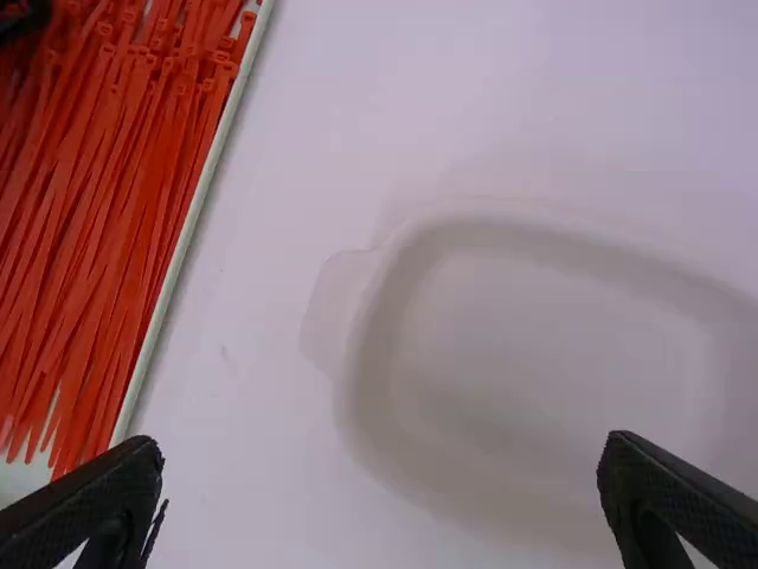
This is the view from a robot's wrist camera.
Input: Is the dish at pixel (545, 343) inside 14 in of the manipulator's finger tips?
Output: yep
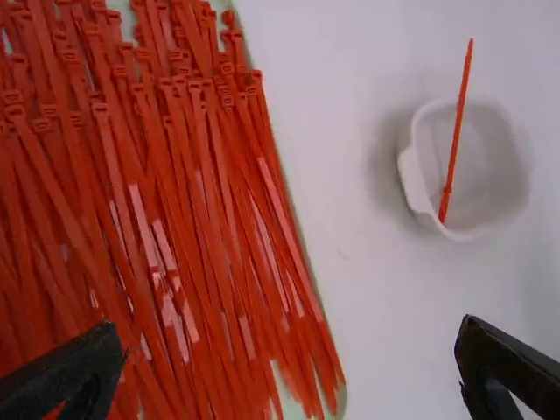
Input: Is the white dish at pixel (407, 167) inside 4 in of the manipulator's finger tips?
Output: nope
